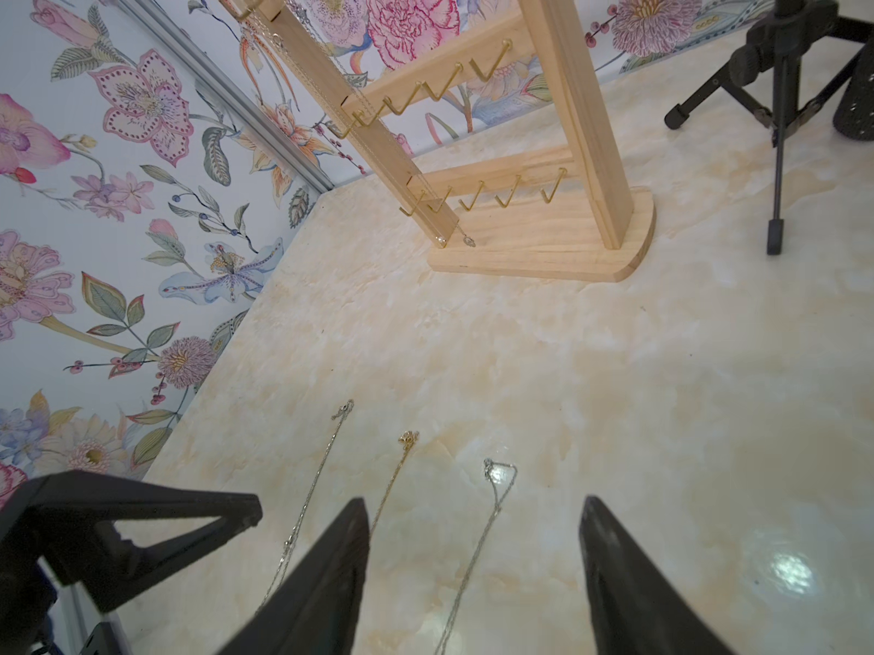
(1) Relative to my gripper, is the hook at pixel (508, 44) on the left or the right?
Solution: right
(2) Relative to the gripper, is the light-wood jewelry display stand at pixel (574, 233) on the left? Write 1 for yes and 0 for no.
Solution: 0
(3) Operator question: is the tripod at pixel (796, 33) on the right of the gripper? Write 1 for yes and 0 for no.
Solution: 1
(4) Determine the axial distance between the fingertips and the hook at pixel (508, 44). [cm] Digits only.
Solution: 19.0
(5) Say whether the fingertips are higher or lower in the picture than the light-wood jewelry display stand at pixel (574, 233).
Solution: lower
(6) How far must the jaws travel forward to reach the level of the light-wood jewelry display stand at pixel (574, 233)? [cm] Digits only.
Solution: 26.8
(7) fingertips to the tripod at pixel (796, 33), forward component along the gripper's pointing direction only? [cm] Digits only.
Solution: 19.8
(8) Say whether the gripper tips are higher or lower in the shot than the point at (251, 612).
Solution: higher
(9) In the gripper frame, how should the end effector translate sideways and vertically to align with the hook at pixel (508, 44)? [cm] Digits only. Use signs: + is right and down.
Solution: (1.9, -12.3)
